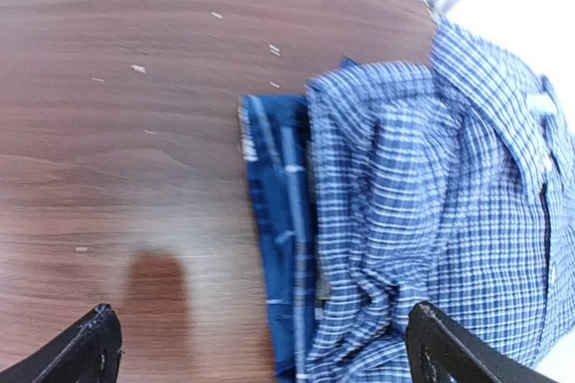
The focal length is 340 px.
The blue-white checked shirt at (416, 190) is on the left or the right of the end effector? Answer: right
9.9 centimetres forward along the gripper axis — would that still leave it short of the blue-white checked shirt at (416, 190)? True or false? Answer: False
